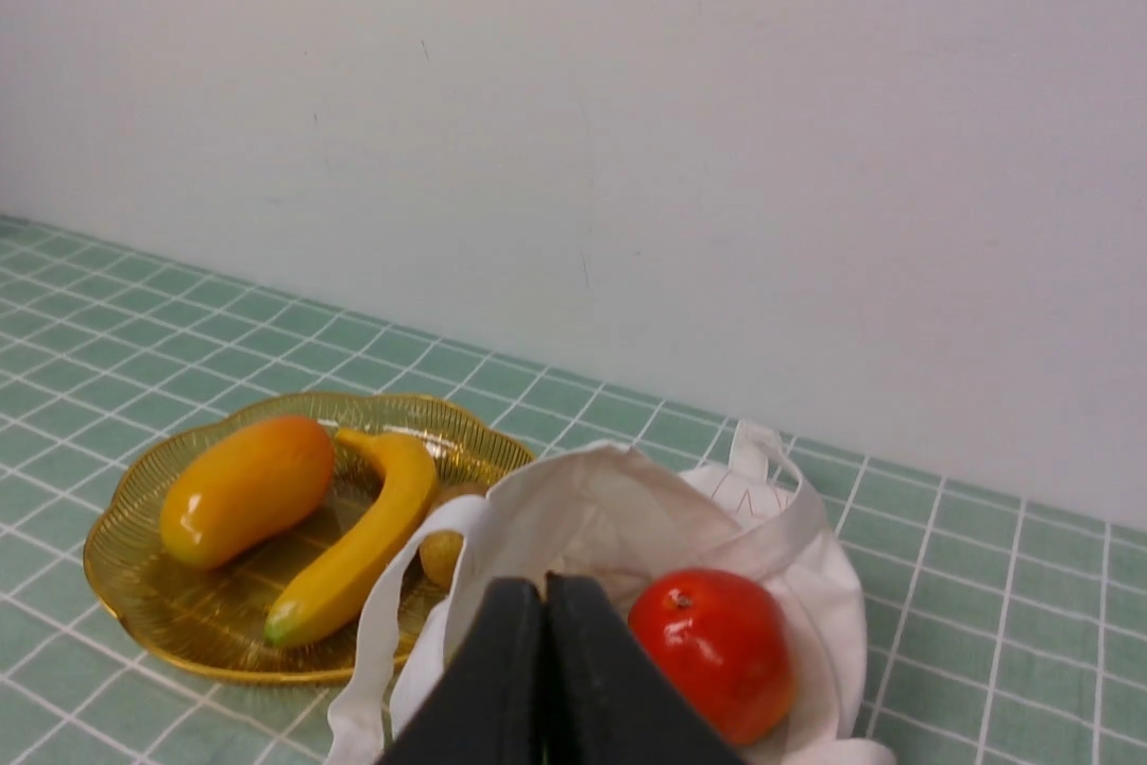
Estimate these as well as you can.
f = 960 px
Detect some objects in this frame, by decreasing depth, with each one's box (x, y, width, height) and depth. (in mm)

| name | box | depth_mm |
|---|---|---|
| orange mango | [160, 415, 175, 155] | 542 |
| amber glass bowl | [84, 392, 449, 292] | 515 |
| brown round fruit | [418, 482, 69, 109] | 512 |
| yellow banana | [264, 428, 177, 220] | 496 |
| white fabric bag | [324, 422, 570, 343] | 490 |
| red tomato | [628, 570, 167, 176] | 407 |

